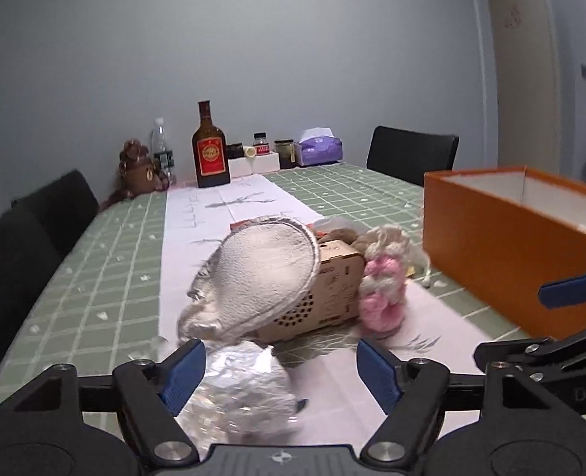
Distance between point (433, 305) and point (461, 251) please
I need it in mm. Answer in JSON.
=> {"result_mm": 75}
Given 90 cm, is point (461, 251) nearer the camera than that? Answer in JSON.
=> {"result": true}
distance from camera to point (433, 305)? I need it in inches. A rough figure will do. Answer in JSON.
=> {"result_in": 14}
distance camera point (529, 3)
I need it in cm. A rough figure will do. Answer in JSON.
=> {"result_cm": 185}
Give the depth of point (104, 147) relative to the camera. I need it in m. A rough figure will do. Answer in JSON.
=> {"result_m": 1.05}
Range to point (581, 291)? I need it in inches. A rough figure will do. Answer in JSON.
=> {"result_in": 7}
